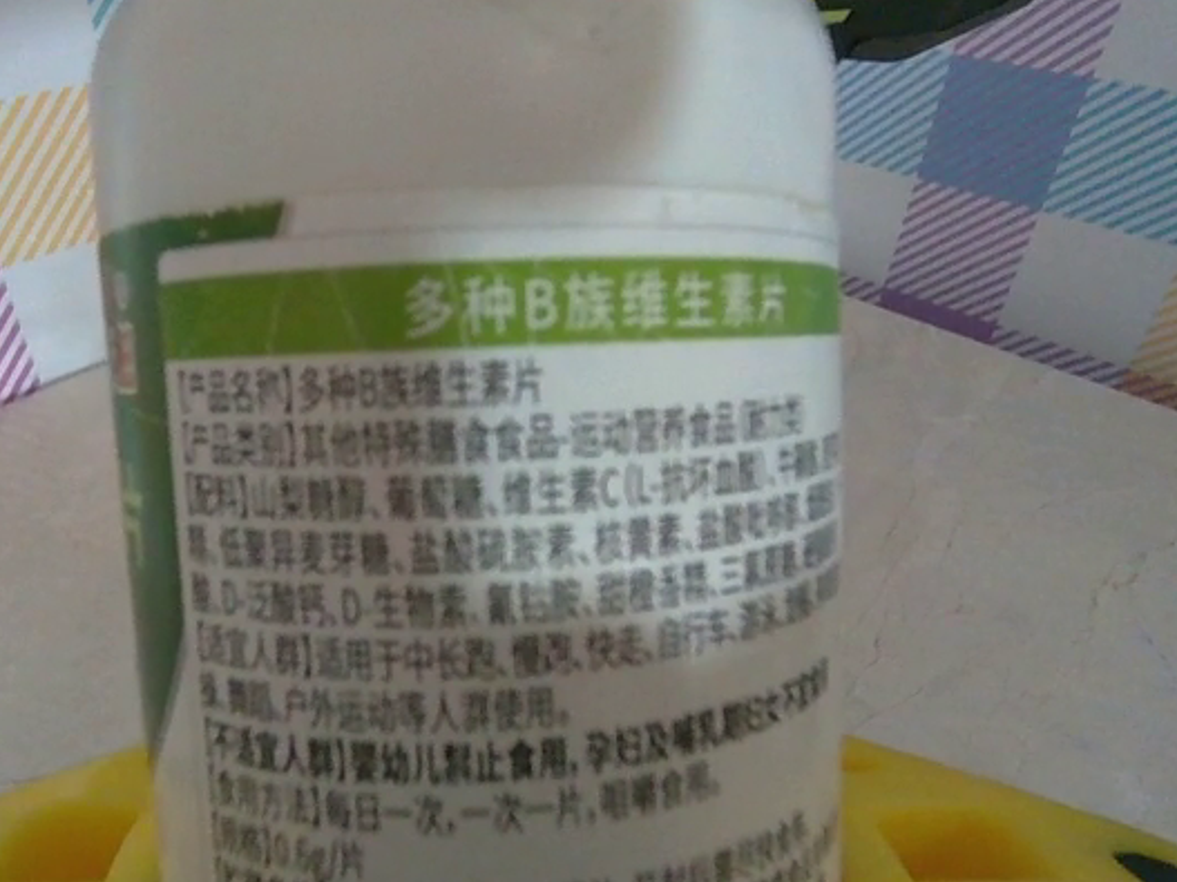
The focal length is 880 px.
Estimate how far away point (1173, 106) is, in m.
0.526
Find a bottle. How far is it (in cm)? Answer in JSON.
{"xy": [467, 251], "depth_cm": 4.5}
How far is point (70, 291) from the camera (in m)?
0.527
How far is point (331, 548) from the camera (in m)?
0.047
